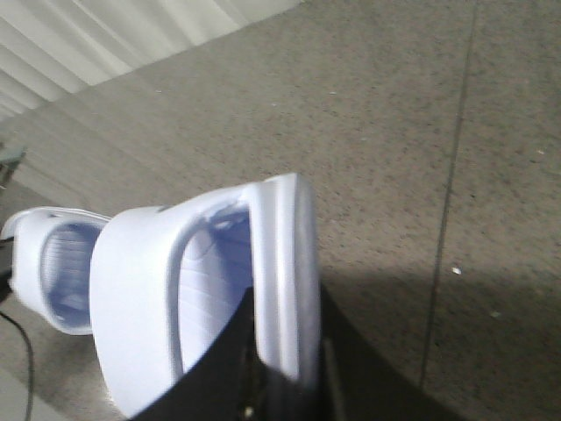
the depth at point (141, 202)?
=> 0.670 meters
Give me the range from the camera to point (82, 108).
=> 1.079 meters
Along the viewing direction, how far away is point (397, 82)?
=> 0.476 meters
